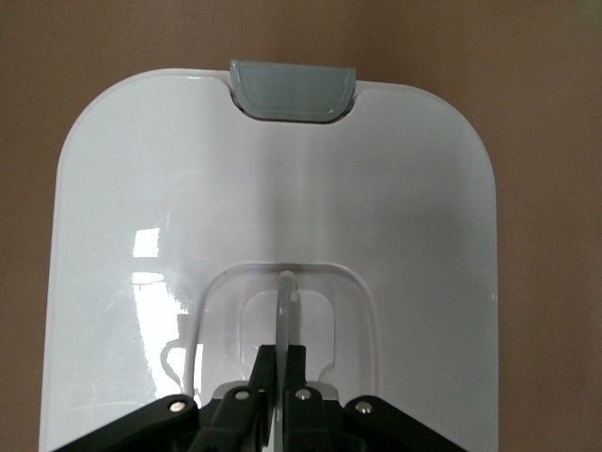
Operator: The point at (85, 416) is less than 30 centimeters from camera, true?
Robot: Yes.
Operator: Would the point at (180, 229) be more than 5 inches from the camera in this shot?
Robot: Yes.
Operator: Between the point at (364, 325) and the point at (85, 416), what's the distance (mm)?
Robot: 145 millimeters.
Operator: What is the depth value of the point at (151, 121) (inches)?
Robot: 7.3 inches.
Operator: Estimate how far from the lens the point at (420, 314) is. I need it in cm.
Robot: 19.9 centimeters.
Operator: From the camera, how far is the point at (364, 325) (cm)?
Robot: 19.5 centimeters.
